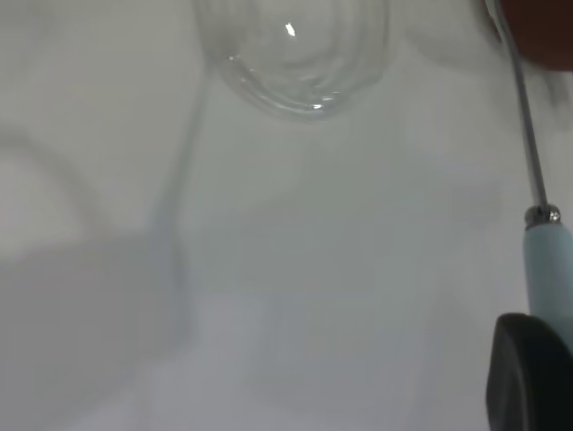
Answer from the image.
Give me the depth of the surface at (465, 17). I need it in m.
0.323 m
Please give distance of the surface at (9, 418) from the surface at (215, 111). I need it in m.
0.130 m
Along the viewing direction, how far away is the surface at (210, 347), in m?
0.262 m
which is nearer, the surface at (9, 418) or the surface at (480, 274)
the surface at (9, 418)
I'd like the distance from the camera to the surface at (359, 313). I need it in m.
0.299 m
What's the camera's distance to the surface at (215, 111), in m?
0.259 m
What's the distance to the surface at (157, 342) from the camera position, in m?
0.250 m
